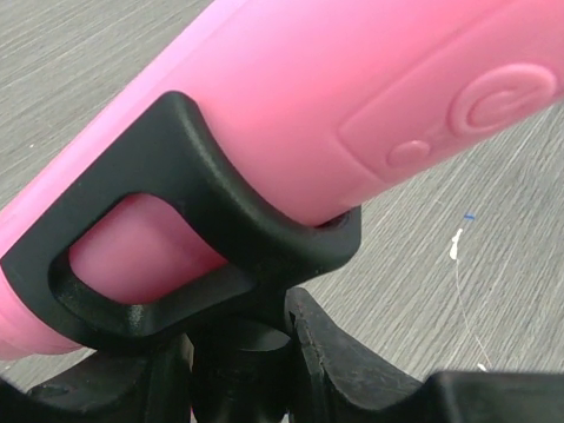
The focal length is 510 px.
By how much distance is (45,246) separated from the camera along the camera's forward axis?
72 mm

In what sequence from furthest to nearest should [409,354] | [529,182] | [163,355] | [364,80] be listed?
[529,182], [409,354], [163,355], [364,80]

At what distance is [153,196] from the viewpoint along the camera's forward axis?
2.51 inches

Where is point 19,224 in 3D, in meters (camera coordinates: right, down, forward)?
(-0.042, 0.002, 0.077)

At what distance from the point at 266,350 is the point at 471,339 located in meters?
0.257

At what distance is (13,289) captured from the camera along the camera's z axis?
7.7 cm

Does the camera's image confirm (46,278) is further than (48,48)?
No

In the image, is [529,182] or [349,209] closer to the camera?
[349,209]

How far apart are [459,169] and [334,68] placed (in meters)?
0.377

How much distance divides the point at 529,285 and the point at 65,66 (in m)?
0.394

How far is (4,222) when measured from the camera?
8.2 cm

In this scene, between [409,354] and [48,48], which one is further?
[48,48]

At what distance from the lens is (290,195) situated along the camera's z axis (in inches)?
2.53

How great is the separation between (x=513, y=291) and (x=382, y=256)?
90 mm

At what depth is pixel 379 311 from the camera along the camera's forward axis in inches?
12.78

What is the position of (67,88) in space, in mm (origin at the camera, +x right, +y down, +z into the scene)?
(-174, -99, 406)

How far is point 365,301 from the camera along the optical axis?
1.076 ft

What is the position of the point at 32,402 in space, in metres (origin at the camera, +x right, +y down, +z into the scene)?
(-0.020, 0.015, 0.039)

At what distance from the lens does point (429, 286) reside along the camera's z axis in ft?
1.115

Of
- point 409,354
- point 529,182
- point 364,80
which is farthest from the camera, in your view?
point 529,182

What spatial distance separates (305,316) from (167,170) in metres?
0.062

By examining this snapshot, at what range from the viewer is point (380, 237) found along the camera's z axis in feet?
1.177
